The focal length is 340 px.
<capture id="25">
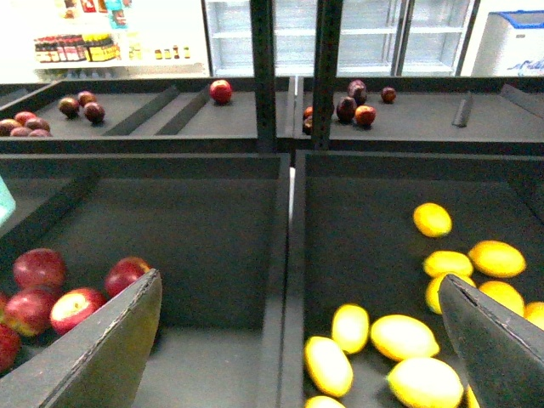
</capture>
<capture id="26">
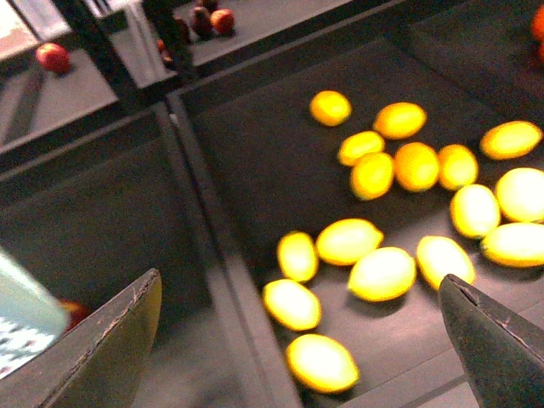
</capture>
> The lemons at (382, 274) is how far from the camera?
16.6 inches.
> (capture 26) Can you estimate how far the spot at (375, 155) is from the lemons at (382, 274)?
8.5 inches.
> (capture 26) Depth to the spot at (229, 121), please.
31.1 inches.
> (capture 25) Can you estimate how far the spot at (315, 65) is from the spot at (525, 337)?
31.2 inches.
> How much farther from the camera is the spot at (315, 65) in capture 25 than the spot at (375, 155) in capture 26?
8.9 inches.
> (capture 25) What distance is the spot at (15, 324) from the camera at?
19.5 inches.
